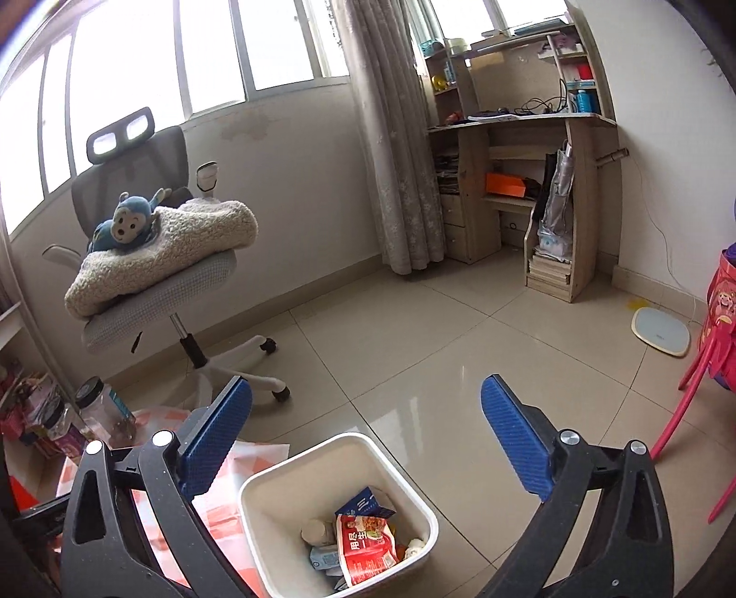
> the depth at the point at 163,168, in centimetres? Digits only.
76.7
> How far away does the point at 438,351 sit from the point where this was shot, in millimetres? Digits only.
911
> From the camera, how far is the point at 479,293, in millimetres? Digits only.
1160
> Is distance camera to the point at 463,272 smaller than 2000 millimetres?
yes
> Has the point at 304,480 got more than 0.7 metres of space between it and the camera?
no
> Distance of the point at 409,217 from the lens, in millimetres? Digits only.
1269
